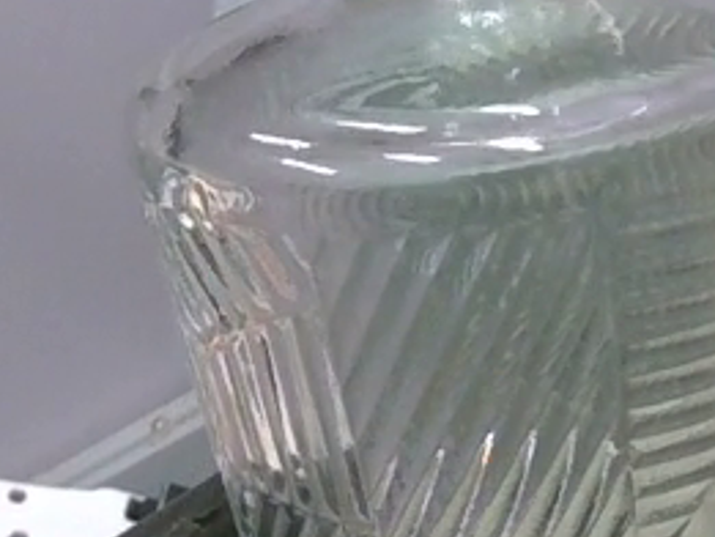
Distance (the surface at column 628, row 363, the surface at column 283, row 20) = 4.2 centimeters
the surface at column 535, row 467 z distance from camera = 9.8 centimeters
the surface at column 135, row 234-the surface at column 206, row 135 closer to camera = The surface at column 206, row 135
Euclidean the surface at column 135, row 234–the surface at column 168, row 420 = 12.0 centimeters
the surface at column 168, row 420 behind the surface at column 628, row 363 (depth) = 64.6 centimeters
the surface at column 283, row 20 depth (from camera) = 10.8 centimeters
